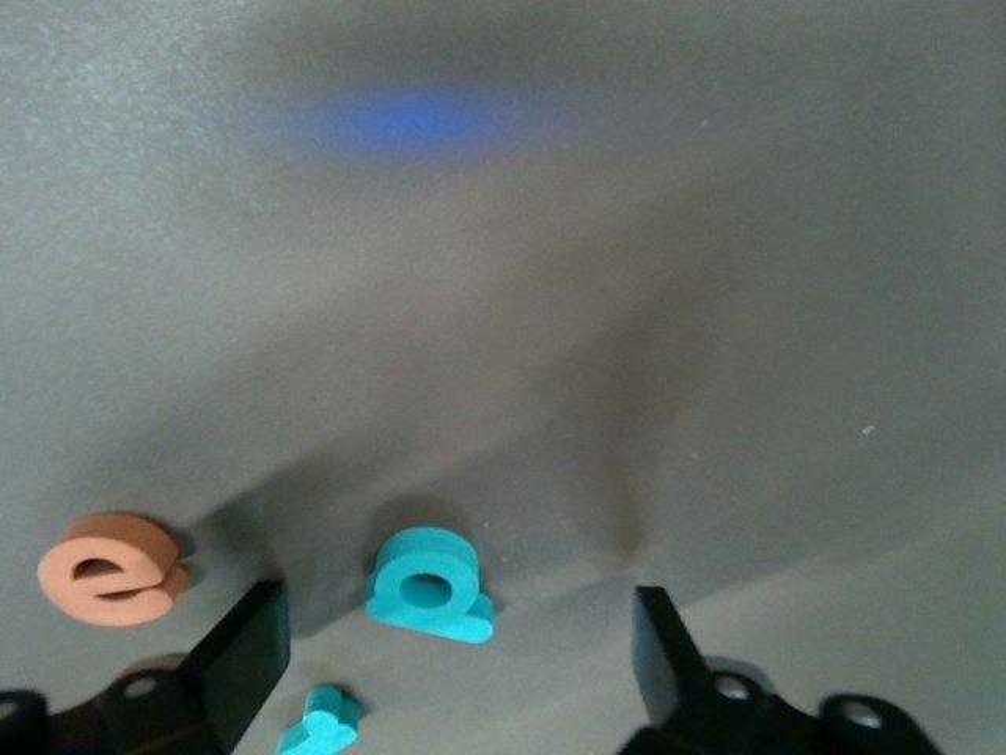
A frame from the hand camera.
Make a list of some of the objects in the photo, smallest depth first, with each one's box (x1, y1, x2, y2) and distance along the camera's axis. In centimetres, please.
- orange foam letter: [38, 513, 187, 626]; 13.0 cm
- teal foam letter: [366, 527, 494, 643]; 14.7 cm

